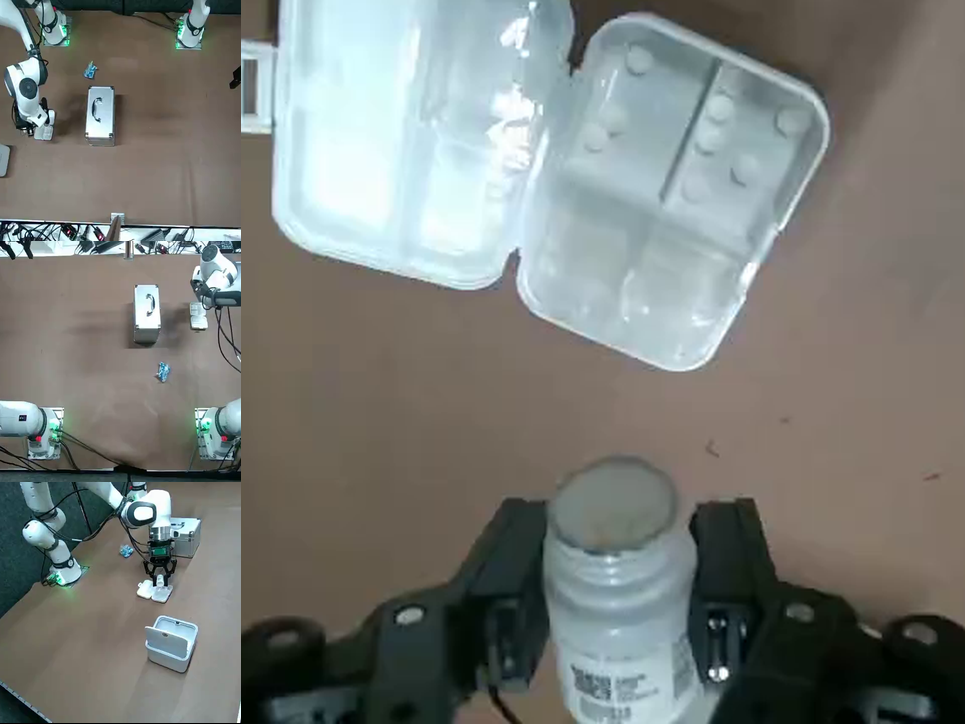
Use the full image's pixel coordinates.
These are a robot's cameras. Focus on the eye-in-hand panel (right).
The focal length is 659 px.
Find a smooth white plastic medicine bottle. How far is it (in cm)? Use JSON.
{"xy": [612, 597], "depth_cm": 11.0}
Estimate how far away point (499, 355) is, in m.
0.27
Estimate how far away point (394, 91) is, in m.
0.19
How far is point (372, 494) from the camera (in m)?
0.33
